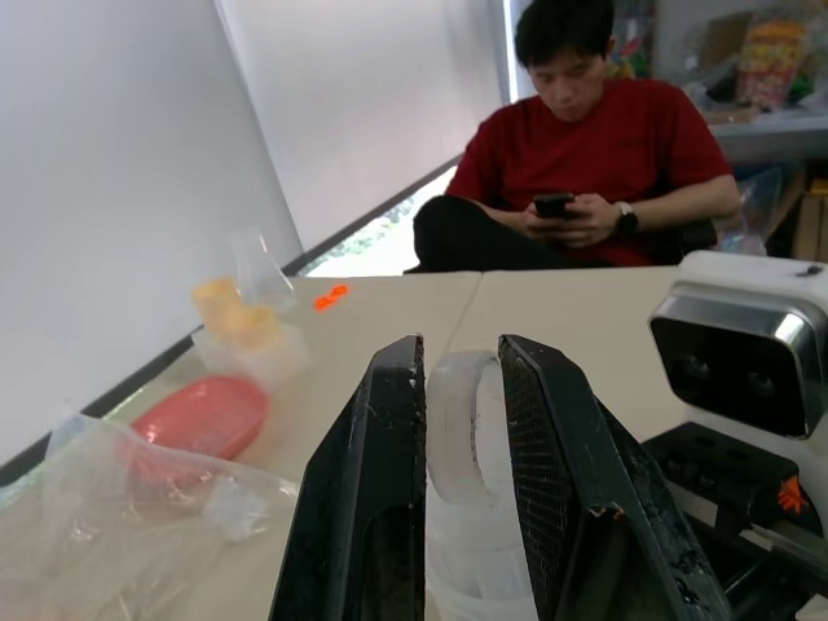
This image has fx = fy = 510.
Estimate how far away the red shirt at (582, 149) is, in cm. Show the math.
Actual span ~ 54.8 cm
Edge pixels: (454, 178), (706, 123)
Span in pixels = sqrt((706 - 454)**2 + (178 - 123)**2) = 258 px
Depth = focal length * actual span / span in pixels = 510 * 54.8 / 258 = 108.3 cm
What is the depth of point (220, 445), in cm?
48.1
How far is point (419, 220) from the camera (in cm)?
88.6
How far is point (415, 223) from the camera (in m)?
0.89
